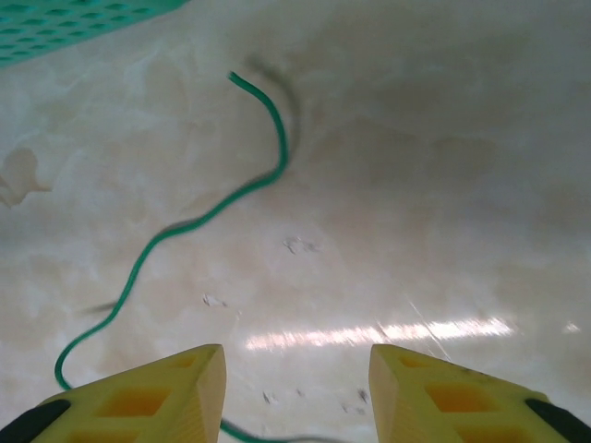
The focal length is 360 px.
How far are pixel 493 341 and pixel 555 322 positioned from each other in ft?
0.070

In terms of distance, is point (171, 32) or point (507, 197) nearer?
point (507, 197)

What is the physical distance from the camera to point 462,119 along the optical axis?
12.3 centimetres

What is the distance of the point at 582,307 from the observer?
0.405 ft

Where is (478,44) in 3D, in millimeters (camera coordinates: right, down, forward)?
(60, -59, 117)

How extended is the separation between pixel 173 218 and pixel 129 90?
0.197ft

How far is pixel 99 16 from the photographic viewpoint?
139mm

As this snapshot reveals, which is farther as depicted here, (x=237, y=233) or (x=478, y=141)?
(x=237, y=233)

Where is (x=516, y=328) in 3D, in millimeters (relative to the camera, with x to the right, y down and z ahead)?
(81, 37, 131)

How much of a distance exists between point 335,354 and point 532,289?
3.14 inches

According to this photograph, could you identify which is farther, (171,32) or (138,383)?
(171,32)

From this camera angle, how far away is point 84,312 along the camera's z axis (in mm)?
199

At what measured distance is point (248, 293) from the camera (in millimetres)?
163

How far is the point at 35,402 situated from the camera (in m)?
0.229

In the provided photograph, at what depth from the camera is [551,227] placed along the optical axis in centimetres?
12.1

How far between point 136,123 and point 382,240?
12.0 centimetres

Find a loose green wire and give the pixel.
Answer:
(212, 212)

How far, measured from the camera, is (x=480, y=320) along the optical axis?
0.135 metres
